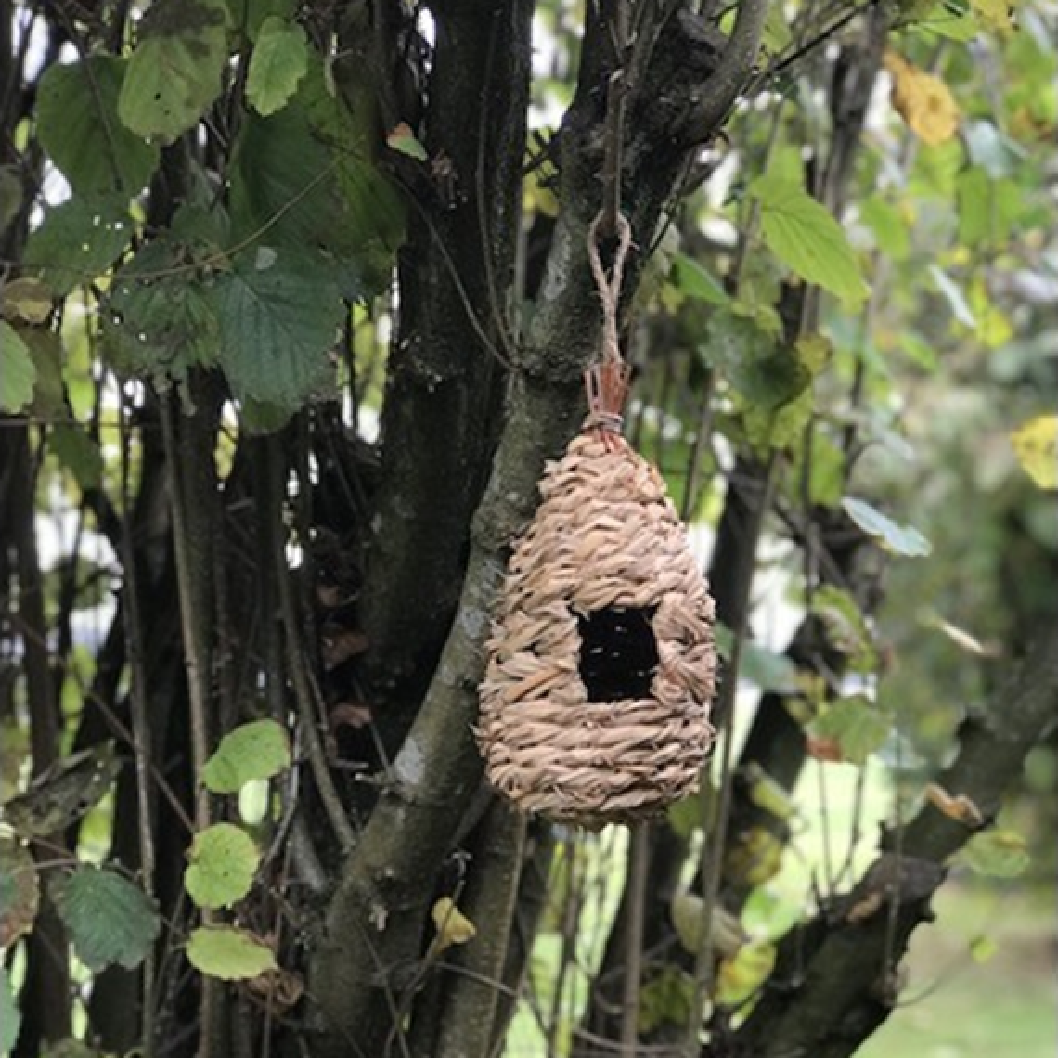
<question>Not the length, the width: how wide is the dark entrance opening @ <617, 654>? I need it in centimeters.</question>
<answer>3.7 cm</answer>
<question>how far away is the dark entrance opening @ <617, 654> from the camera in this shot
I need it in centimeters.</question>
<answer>129.9 cm</answer>
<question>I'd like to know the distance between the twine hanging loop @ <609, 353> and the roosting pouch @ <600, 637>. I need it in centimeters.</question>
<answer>15.5 cm</answer>
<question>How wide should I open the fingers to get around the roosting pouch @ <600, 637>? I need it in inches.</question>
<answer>4.2 in</answer>
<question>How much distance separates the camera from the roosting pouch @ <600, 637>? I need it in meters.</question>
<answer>1.300 m</answer>
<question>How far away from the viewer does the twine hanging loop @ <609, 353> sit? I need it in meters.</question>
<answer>1.229 m</answer>
